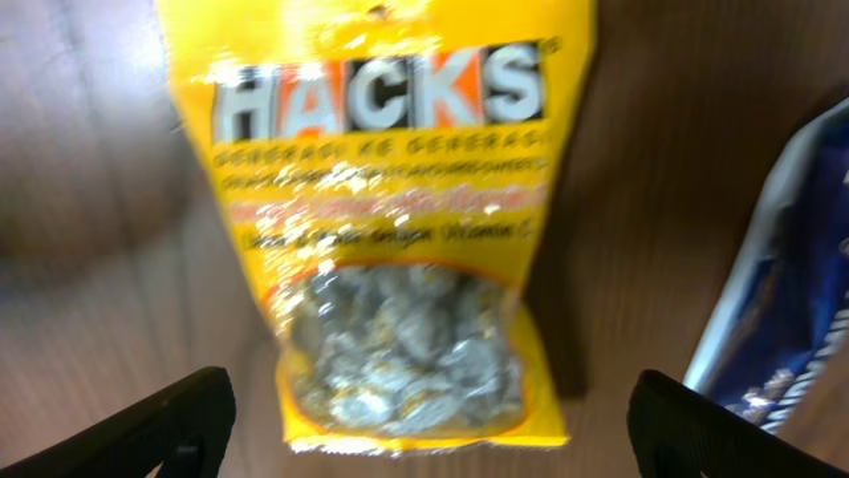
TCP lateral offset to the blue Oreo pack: Right by 119 mm.
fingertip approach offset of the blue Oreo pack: 46 mm.
